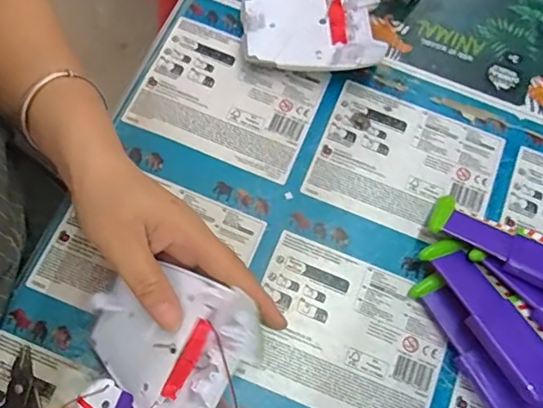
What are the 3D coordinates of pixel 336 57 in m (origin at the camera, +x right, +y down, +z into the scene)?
(0.048, -0.108, 0.396)

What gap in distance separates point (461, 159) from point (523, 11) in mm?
163

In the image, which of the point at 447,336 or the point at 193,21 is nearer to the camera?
the point at 447,336

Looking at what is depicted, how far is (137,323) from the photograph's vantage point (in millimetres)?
297

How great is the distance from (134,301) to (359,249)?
6.41 inches

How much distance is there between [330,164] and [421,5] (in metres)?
0.176

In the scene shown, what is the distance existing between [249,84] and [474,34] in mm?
198

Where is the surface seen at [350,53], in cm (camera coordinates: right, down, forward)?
(6.1, -11.5, 40.9)

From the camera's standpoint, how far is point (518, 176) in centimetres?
39.9

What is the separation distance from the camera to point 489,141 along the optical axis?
0.406 metres

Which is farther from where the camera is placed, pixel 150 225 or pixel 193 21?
pixel 193 21

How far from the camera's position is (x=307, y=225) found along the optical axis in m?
0.364

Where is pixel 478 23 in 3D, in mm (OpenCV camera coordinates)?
(174, -150, 454)

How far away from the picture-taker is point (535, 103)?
16.77 inches

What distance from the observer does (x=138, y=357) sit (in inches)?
11.41

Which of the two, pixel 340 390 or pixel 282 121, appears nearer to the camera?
pixel 340 390

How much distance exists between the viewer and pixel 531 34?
457mm

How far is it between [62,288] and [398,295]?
9.20 inches

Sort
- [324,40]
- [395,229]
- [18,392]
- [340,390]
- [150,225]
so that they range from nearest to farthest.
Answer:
[18,392], [150,225], [340,390], [395,229], [324,40]

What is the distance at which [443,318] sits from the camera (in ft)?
1.100

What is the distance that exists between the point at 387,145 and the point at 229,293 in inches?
7.69

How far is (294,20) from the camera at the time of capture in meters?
0.418

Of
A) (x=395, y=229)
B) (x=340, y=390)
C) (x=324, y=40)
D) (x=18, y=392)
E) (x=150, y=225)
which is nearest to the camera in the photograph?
(x=18, y=392)
